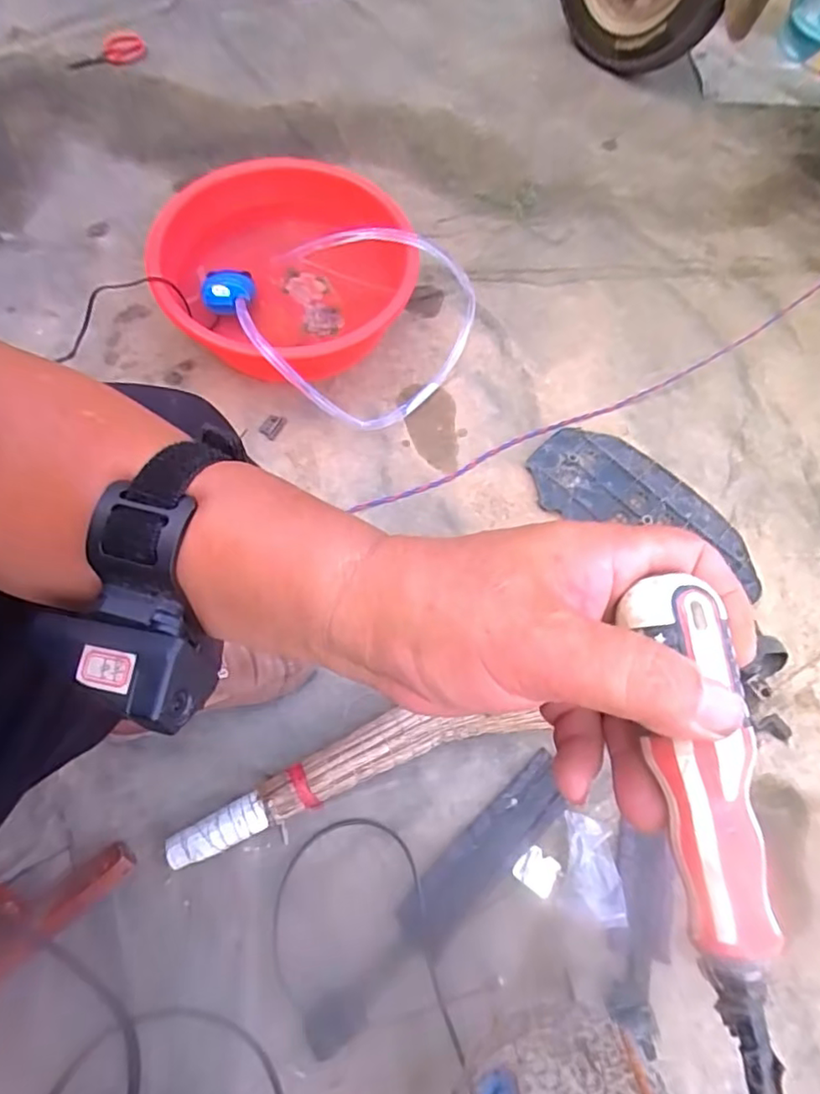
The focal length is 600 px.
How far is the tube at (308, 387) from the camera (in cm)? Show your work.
Endpoints: (295, 247), (437, 391)
Real size ~ 31.1 cm
Size in pixels = sqrt((437 - 295)**2 + (391 - 247)**2) = 202 px
Depth = focal length * real size / size in pixels = 600 * 31.1 / 202 = 92.4 cm
